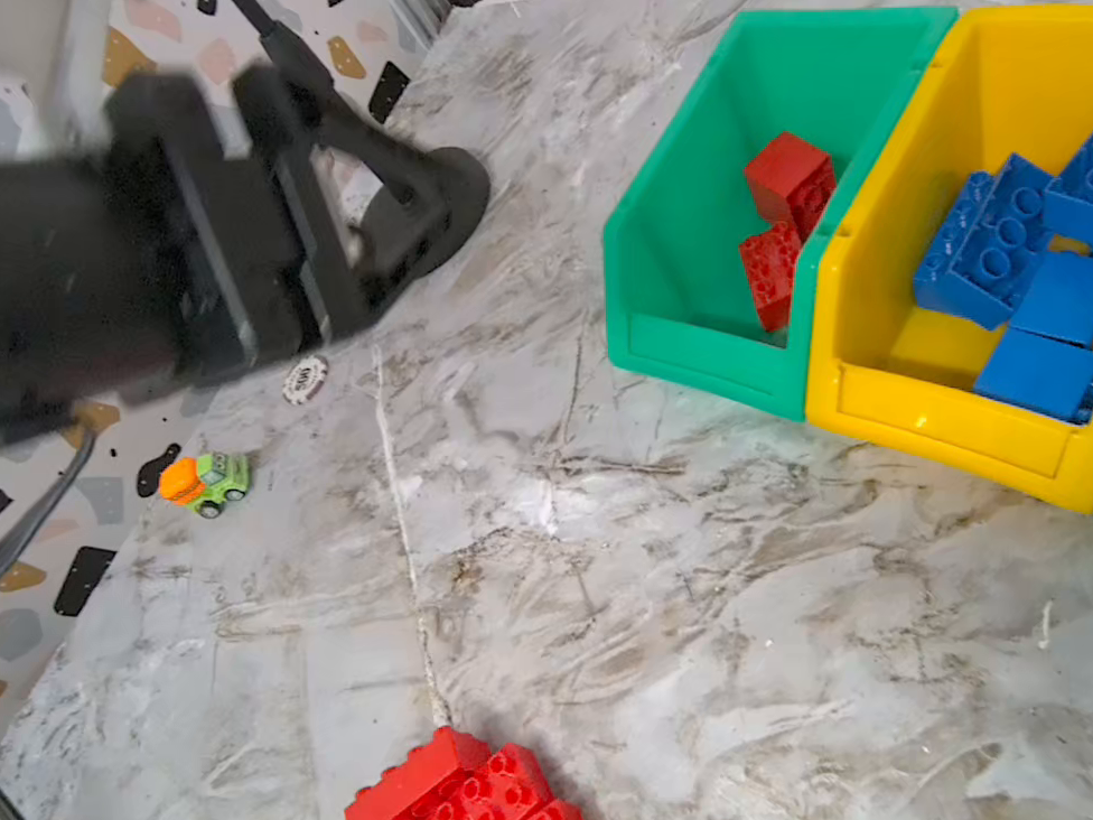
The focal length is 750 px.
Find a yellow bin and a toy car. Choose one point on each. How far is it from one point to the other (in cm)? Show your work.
Yellow bin: pixel (1029, 73), depth: about 33.2 cm
Toy car: pixel (208, 478), depth: about 52.0 cm
Offset in the image plane: about 50.2 cm
Depth offset = 52.0 - 33.2 = 18.8 cm
Straight-line distance = sqrt(offset in the image plane^2 + depth offset^2) = sqrt(50.2^2 + 18.8^2) = 53.6 cm
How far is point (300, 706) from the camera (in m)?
0.43
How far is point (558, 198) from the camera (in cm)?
53.0
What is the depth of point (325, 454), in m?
0.52
